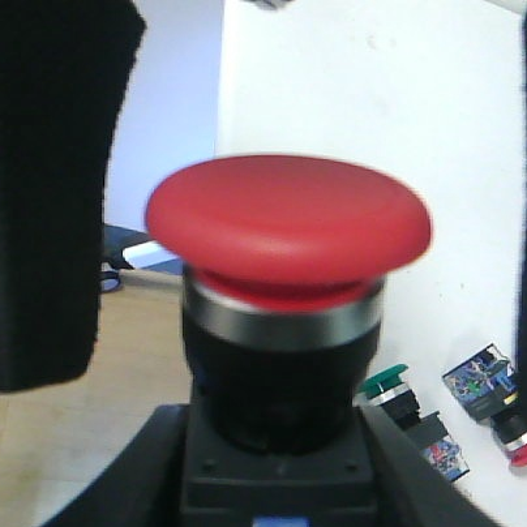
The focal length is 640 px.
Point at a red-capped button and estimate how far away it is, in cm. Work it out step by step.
Pixel: (275, 225)
Endpoints: (150, 231), (429, 231)
Span in the image = 429 - 150 = 279 px
Physical span ≈ 3.7 cm
Depth = focal length · physical span / span in the image = 640 · 3.7 / 279 = 8.5 cm
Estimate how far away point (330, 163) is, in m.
0.099
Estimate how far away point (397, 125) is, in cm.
56.9
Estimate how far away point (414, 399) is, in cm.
41.2
